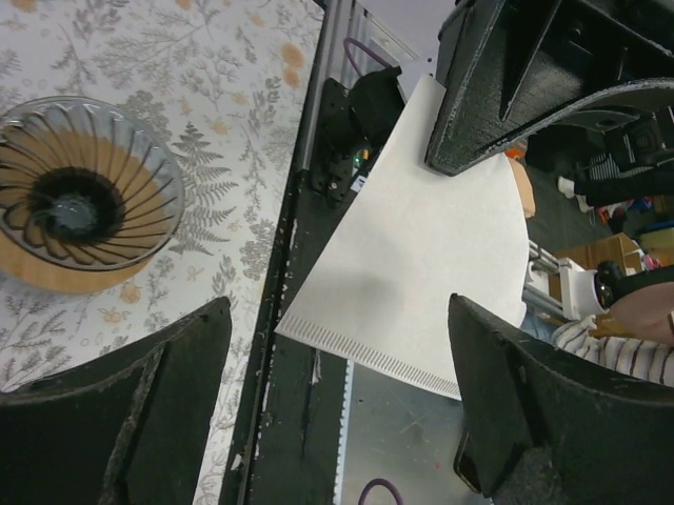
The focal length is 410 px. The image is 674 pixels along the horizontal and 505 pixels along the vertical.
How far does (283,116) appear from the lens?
1.880 ft

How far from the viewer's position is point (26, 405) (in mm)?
54

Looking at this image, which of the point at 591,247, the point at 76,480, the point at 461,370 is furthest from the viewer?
the point at 591,247

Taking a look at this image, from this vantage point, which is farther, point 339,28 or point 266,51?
point 339,28

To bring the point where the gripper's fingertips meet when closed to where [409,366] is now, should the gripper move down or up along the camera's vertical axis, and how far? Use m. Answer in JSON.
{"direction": "down", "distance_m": 0.029}

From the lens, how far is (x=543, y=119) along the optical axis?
164 millimetres

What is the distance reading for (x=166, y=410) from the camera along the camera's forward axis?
95 mm

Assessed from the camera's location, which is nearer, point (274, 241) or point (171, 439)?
point (171, 439)

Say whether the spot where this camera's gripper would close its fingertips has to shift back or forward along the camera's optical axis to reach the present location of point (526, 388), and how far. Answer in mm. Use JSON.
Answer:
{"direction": "back", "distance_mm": 63}

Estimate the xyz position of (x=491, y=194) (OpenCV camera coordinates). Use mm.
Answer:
(62, -25, 173)

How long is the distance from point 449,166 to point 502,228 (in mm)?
41

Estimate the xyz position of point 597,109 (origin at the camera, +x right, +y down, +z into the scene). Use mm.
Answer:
(118, -67, 189)

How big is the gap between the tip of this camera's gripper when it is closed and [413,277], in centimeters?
3.8

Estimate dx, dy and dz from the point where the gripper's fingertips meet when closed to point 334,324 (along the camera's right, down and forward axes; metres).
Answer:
(-0.001, 0.008, 0.013)

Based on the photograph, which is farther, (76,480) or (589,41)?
(589,41)

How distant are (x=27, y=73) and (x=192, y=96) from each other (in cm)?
15.7

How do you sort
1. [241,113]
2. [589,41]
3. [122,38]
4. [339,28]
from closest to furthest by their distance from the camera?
[589,41] → [122,38] → [241,113] → [339,28]

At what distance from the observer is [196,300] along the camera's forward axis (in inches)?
17.27

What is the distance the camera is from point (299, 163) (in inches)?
22.69

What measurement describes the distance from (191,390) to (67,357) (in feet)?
1.043

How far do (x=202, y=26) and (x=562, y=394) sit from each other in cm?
58.5

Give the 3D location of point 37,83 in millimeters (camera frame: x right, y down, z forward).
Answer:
(-287, -159, 382)

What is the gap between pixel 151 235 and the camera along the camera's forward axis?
0.273 meters

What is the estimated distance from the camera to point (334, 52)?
0.673 meters

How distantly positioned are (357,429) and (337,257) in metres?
0.444

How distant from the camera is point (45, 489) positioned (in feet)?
0.199
